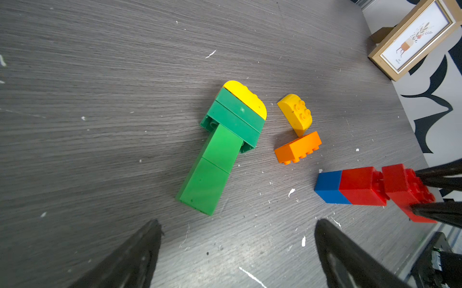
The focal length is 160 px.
Say the depth of the blue brick @ [328, 184]. Round it. Reply in plain English.
The camera sees the blue brick @ [328, 184] at a depth of 23cm.
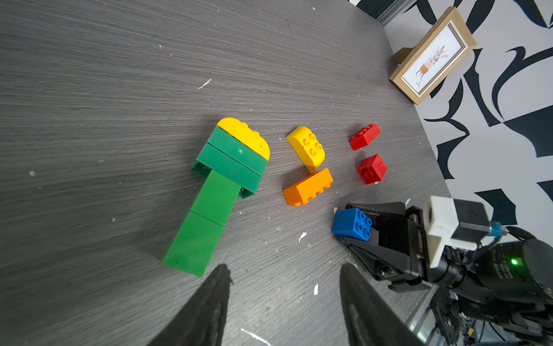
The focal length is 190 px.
Say the depth of the orange brick @ [304, 190]. Round it. Reply in plain English.
The camera sees the orange brick @ [304, 190] at a depth of 23cm.
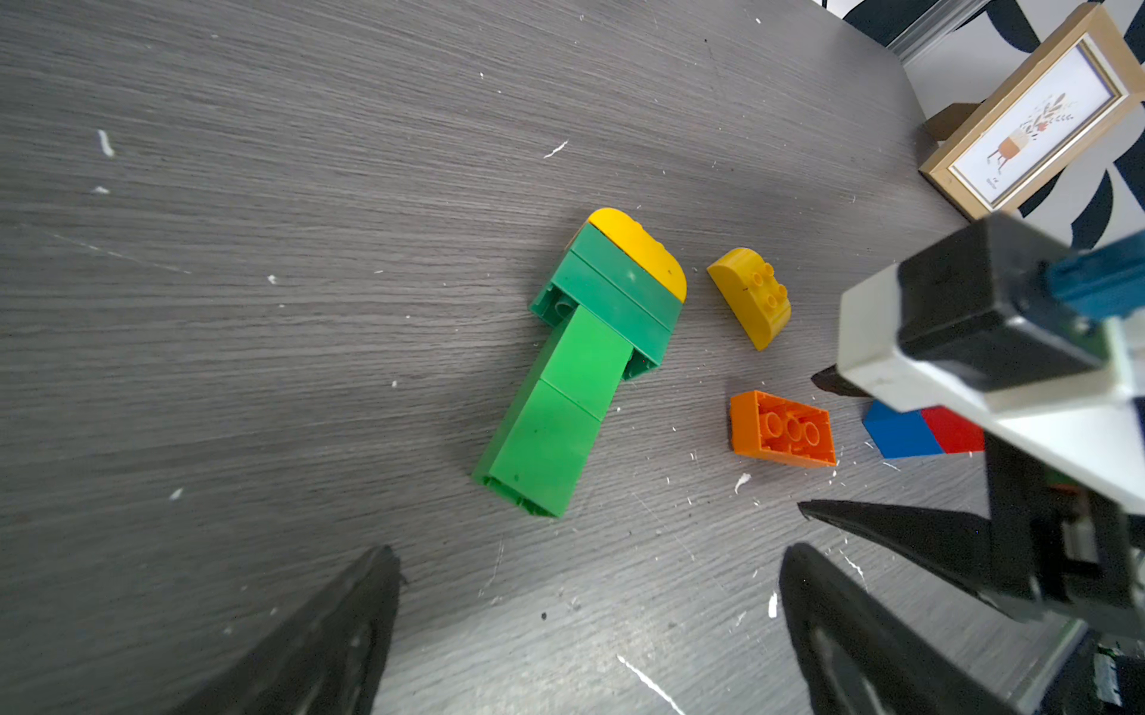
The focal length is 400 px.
Say the depth of the orange brick. Round it. Reply in plain English.
The camera sees the orange brick at a depth of 23cm.
